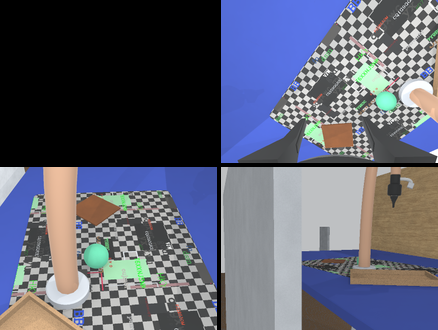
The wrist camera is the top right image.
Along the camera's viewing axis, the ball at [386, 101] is 33.1 cm out.
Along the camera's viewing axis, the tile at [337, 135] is 44.3 cm out.
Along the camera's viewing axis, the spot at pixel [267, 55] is 35.7 cm out.
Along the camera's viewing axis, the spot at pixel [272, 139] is 47.5 cm out.
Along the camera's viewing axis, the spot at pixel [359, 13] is 30.5 cm out.
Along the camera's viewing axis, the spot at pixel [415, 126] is 41.8 cm out.
